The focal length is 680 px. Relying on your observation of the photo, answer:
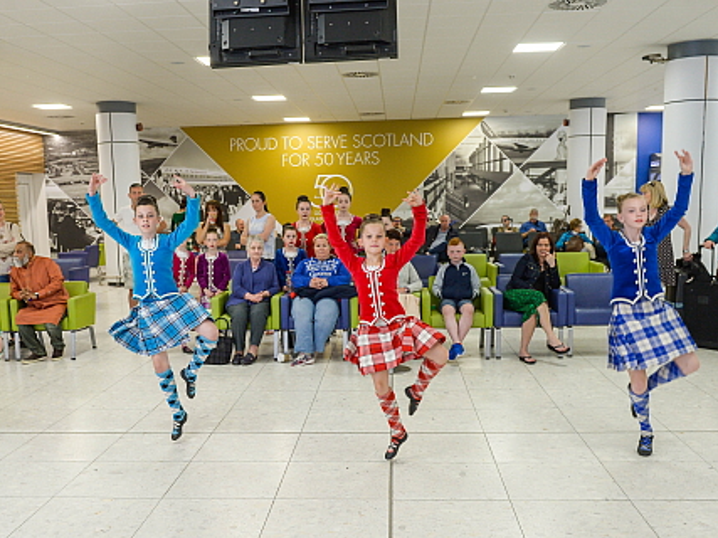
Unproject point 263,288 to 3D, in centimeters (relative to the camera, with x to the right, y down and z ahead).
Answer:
(-105, 21, 735)

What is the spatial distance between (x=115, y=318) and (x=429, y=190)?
10.8 metres

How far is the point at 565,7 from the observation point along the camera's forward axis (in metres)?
7.32

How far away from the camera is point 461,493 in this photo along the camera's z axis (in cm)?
388

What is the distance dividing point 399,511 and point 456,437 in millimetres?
1286

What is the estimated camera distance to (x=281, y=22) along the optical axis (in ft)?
18.0

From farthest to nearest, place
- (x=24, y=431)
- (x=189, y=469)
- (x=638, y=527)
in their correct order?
1. (x=24, y=431)
2. (x=189, y=469)
3. (x=638, y=527)

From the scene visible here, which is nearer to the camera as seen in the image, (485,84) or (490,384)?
(490,384)

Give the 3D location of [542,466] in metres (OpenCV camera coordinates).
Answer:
(1.13, 1.22, 4.29)

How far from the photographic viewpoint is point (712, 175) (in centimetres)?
910

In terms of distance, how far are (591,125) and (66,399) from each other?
13.1 metres

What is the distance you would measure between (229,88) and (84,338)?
555 centimetres

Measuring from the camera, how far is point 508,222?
1707 centimetres

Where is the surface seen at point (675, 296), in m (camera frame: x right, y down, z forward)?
(3.65, 0.32, 8.13)

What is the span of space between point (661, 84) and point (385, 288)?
443 inches

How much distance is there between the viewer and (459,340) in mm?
7127

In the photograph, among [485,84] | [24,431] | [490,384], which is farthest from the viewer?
[485,84]

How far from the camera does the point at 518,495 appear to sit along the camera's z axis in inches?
152

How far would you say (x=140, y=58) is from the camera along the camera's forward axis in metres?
9.11

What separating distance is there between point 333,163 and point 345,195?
11.4m

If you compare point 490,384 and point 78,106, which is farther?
point 78,106

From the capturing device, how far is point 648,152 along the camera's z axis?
735 inches

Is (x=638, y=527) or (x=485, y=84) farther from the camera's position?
(x=485, y=84)
